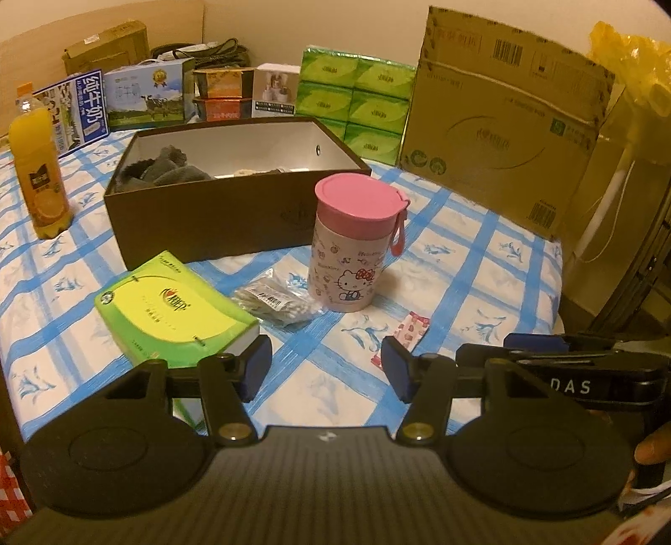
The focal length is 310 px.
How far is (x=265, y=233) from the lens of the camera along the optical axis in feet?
1.332

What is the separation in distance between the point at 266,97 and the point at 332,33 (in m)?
0.705

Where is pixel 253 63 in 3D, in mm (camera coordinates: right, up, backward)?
(-387, 1077, -1387)

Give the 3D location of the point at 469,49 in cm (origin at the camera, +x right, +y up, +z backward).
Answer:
(27.8, 42.2, -45.5)

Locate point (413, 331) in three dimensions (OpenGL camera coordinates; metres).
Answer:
(0.100, -0.076, -0.346)

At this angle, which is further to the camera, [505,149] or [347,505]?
[505,149]

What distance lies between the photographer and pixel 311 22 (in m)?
1.102

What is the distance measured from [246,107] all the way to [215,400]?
34.73 inches

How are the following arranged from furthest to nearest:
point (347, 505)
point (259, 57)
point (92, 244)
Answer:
point (259, 57) → point (92, 244) → point (347, 505)

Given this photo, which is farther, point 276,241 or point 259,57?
point 259,57

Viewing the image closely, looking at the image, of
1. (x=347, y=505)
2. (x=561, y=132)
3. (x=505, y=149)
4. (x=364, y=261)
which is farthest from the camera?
(x=505, y=149)

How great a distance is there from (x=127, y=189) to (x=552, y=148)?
71.9 centimetres

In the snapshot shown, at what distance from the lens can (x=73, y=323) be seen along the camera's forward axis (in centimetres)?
28.7

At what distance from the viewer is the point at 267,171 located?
0.603 metres

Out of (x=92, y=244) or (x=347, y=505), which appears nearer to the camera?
(x=347, y=505)

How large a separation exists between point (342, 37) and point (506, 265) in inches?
46.05

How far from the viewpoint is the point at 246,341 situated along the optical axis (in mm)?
248

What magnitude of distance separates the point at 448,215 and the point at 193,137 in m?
0.500

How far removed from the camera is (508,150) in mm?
519

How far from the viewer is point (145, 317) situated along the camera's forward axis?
0.225 m

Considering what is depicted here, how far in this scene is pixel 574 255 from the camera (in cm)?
78.5

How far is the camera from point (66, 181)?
20.57 inches

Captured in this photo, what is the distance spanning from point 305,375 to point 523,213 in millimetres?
561
